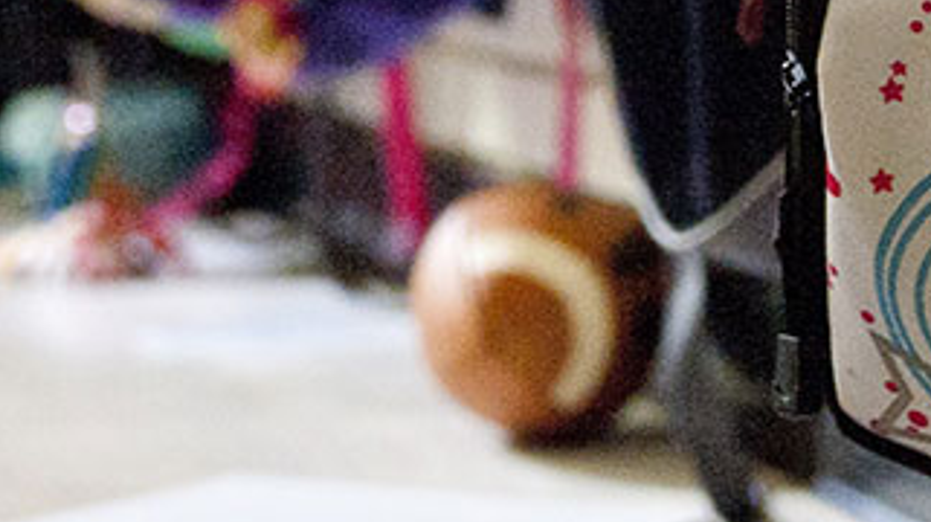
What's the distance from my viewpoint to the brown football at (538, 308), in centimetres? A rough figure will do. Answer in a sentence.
The brown football at (538, 308) sits 237 cm from the camera.

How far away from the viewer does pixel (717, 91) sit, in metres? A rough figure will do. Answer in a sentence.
The depth of pixel (717, 91) is 2.09 m.

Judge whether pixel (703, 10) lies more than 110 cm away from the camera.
Yes.

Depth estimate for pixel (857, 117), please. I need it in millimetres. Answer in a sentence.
Pixel (857, 117) is at a depth of 1580 mm.

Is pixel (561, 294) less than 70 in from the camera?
No.

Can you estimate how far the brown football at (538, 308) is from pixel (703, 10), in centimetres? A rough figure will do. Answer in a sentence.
Measured in 3D, the distance from pixel (703, 10) to the brown football at (538, 308) is 34 cm.

